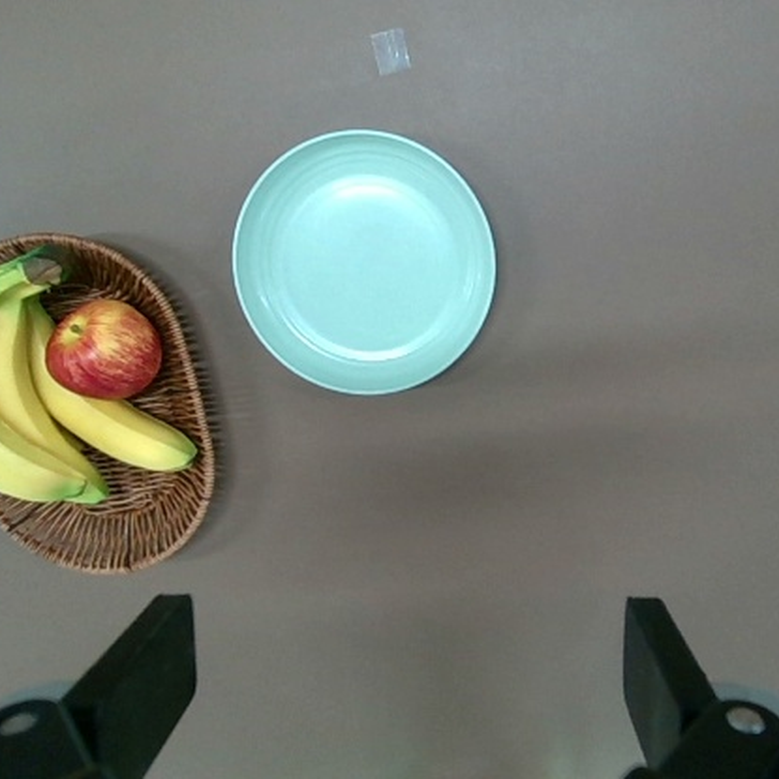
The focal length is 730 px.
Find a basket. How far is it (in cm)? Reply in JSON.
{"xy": [154, 511], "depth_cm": 60.7}
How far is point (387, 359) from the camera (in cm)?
57.0
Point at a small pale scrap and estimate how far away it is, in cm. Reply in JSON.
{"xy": [391, 55], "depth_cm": 53.5}
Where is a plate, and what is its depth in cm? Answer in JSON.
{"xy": [363, 252], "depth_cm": 56.0}
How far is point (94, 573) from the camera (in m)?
0.633
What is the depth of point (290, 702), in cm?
65.0
